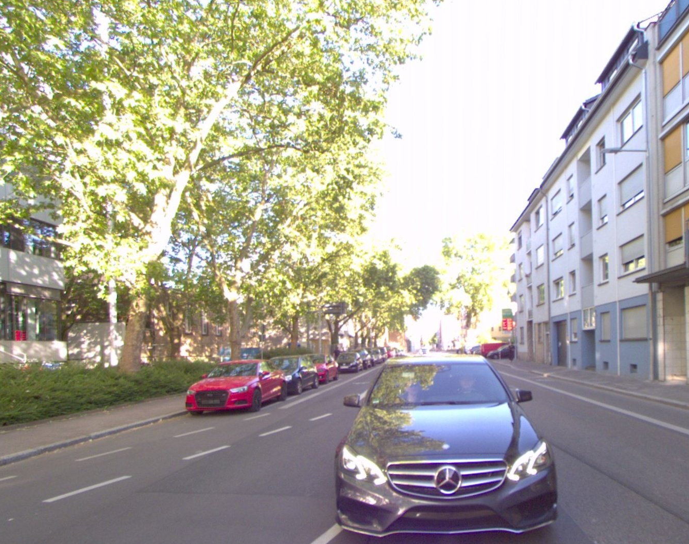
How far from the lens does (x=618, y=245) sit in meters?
19.4

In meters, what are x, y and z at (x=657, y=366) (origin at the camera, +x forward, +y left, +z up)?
(15.40, -11.67, -3.38)

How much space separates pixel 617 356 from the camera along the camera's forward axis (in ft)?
62.3

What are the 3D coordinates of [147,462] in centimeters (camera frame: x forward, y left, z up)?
(789, 316, -315)

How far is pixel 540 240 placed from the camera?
33842mm

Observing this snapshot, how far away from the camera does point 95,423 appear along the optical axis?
12.1 meters

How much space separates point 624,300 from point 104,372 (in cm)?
1998

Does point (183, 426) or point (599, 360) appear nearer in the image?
point (183, 426)

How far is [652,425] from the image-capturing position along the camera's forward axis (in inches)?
327

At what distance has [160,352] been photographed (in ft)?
148

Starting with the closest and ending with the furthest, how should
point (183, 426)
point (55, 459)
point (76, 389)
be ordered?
point (55, 459), point (183, 426), point (76, 389)

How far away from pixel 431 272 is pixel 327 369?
27.5 m

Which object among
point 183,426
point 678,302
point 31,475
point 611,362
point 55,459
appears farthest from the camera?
point 611,362

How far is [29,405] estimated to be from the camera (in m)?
11.6

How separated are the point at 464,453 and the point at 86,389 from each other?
513 inches

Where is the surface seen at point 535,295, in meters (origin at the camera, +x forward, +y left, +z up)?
(35.28, -15.25, -1.79)

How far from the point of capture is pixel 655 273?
1596 cm

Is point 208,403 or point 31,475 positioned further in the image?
point 208,403

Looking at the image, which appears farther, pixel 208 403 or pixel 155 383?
pixel 155 383

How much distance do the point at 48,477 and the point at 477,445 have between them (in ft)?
22.2

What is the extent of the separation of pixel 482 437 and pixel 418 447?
2.11 ft

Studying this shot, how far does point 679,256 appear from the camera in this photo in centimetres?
1469

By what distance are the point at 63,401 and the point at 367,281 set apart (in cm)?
2340
